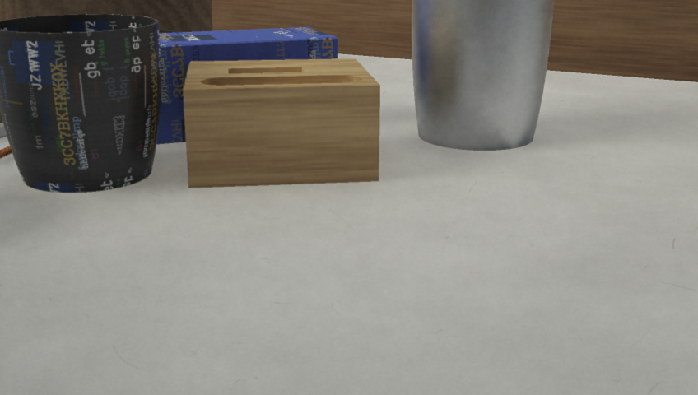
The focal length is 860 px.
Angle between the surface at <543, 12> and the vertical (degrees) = 1
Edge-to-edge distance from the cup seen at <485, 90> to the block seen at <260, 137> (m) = 0.032
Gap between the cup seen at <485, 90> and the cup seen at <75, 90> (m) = 0.134
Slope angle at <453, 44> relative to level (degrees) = 88
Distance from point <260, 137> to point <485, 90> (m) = 0.123
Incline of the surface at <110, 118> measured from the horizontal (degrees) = 85
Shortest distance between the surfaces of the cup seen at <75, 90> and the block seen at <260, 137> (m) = 0.011
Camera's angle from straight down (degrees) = 72
